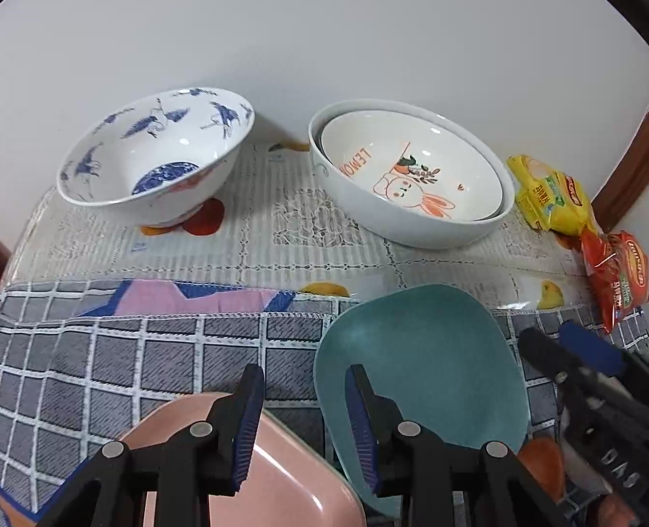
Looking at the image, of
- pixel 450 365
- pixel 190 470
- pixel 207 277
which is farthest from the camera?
pixel 207 277

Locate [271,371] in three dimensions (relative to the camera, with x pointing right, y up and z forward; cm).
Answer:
(-3.3, -6.9, 18.0)

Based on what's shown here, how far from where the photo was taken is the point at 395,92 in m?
0.302

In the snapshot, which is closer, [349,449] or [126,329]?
[349,449]

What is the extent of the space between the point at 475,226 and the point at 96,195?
32.0cm

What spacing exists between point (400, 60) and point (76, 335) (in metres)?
0.402

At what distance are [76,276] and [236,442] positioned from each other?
9.77 inches

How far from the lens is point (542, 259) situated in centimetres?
28.7

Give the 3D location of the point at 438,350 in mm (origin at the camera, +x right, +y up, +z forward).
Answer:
(85, -62, 203)

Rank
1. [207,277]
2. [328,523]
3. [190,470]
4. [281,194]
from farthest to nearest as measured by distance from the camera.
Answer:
[281,194], [207,277], [328,523], [190,470]

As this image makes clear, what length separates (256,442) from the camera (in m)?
0.136

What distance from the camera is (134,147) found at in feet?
0.841

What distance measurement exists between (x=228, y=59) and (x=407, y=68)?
192mm

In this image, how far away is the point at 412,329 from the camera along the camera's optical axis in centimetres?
20.4

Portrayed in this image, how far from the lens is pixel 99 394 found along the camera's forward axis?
0.146 m

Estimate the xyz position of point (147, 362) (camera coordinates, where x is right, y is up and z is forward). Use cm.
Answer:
(-11.6, -6.2, 16.3)

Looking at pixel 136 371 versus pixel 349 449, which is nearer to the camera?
pixel 349 449

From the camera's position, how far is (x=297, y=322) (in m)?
0.195

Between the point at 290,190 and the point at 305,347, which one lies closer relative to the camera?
the point at 305,347

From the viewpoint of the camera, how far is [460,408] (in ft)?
0.594

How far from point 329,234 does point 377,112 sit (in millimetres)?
161

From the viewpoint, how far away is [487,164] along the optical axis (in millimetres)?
269

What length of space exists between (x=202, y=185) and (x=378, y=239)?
0.155 m
